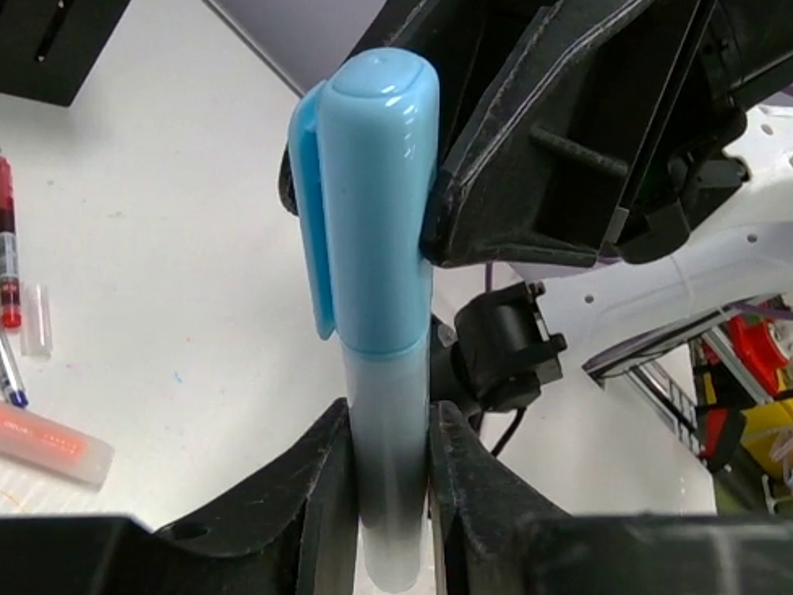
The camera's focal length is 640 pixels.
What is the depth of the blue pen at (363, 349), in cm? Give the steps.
Actual size ≈ 6.8 cm
Opposite edges: (363, 54), (363, 524)
Size in the image = 524 - 54 = 470 px
Distance from the camera = focal length * actual size / size in the image = 640 * 6.8 / 470 = 9.3 cm
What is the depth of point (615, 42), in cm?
14.5
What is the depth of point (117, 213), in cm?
43.3
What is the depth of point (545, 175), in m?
0.149
